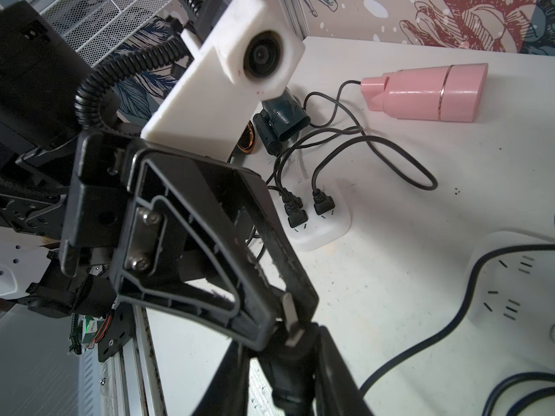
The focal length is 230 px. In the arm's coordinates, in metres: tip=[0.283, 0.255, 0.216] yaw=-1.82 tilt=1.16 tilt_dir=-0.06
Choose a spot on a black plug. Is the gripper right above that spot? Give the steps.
Black plug: pixel (324, 204)
Spot straight below the gripper: (283, 338)
Error right in the image ~ -0.009 m (as if seen from straight overhead; perspective puts the point's pixel right of the landing spot)
Error up in the image ~ 0.180 m
Image right, in the arm's axes = (cos(yaw), sin(yaw)) = (cos(-1.82), sin(-1.82)) = (-0.247, -0.969)
Image up, in the arm's axes = (-sin(yaw), cos(yaw)) = (0.969, -0.247)
Move = error right * image right + error up * image up = -0.009 * (-0.247, -0.969) + 0.180 * (0.969, -0.247) = (0.177, -0.036) m
Target = tip + move = (0.283, 0.255) + (0.177, -0.036) = (0.460, 0.219) m
Distance to move = sqrt(0.177**2 + (-0.036)**2) = 0.181 m
Lined up (within 0.02 m)? 0.181 >= 0.02, so no
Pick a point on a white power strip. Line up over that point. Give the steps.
White power strip: pixel (544, 308)
Spot straight below the gripper: (283, 338)
Error right in the image ~ 0.166 m
Error up in the image ~ 0.043 m
Image right, in the arm's axes = (cos(yaw), sin(yaw)) = (cos(-1.82), sin(-1.82)) = (-0.247, -0.969)
Image up, in the arm's axes = (-sin(yaw), cos(yaw)) = (0.969, -0.247)
Move = error right * image right + error up * image up = 0.166 * (-0.247, -0.969) + 0.043 * (0.969, -0.247) = (0.001, -0.171) m
Target = tip + move = (0.283, 0.255) + (0.001, -0.171) = (0.284, 0.084) m
Distance to move = sqrt(0.001**2 + (-0.171)**2) = 0.171 m
Lined up before the move (within 0.02 m)? 0.171 >= 0.02, so no
